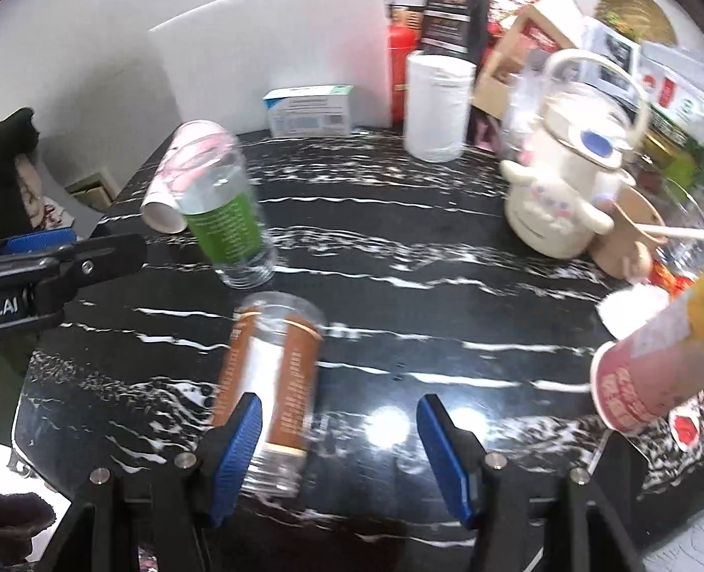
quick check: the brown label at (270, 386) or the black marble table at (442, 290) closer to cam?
the brown label
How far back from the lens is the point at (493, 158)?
15.1 inches
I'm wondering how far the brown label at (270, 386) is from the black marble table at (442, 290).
6.5 inches
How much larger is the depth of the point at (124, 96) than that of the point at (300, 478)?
14.7 inches
